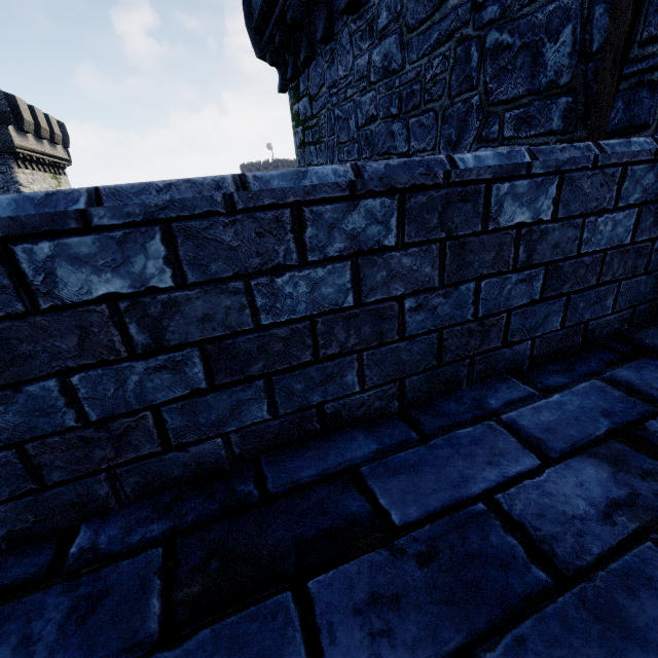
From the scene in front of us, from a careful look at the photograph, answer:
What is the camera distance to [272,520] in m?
1.07

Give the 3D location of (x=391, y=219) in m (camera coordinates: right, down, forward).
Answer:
(0.22, -0.38, 1.15)

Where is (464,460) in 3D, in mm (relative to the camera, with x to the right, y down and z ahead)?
(496, 481, 1206)

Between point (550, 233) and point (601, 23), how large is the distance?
182 cm

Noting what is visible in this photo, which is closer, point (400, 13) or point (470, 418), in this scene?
point (470, 418)

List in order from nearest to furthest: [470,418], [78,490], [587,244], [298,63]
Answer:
[78,490] → [470,418] → [587,244] → [298,63]

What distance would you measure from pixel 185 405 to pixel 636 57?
2.89m

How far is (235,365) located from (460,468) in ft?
2.87

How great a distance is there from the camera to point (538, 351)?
1.69 m

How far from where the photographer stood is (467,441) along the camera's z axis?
1281 millimetres

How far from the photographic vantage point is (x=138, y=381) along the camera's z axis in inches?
40.7

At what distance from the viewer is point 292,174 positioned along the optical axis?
1.01 metres

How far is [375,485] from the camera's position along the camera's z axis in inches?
44.9

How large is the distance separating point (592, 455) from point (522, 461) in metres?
0.25

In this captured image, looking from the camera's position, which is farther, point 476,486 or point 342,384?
point 342,384

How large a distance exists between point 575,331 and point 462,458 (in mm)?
1074

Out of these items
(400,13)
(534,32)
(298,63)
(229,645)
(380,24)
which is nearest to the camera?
(229,645)

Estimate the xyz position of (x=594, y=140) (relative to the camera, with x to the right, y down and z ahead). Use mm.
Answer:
(1717, -1219, 2125)

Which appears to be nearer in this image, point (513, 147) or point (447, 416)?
point (447, 416)

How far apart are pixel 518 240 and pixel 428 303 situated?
1.59 feet

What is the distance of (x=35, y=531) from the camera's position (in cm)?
108

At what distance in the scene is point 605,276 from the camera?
5.48 feet

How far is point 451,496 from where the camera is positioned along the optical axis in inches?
42.7
